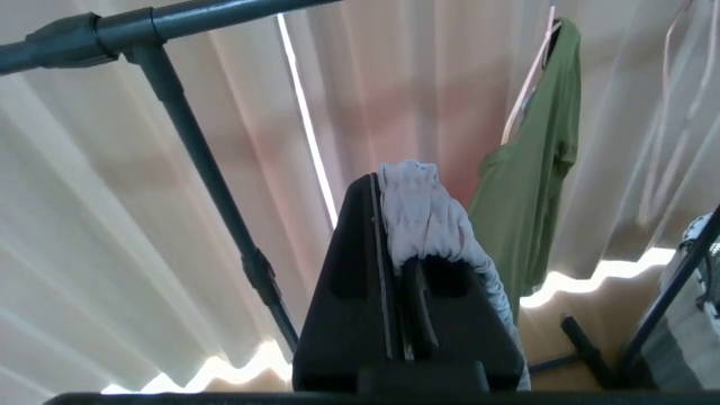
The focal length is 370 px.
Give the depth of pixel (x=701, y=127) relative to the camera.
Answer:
75.8 cm
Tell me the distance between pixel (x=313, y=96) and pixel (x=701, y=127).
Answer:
81.0 cm
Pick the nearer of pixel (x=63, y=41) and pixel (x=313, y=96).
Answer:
pixel (x=63, y=41)
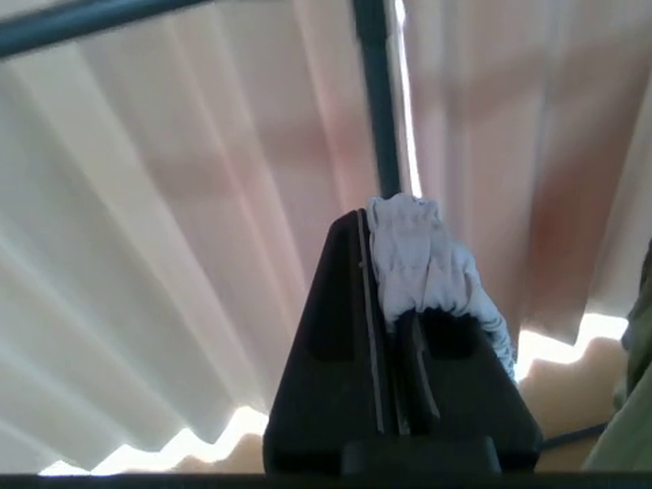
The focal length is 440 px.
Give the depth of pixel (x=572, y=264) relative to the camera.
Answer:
86.2 cm
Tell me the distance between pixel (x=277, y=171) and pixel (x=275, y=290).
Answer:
24.9 cm
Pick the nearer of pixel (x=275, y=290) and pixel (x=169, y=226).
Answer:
pixel (x=169, y=226)
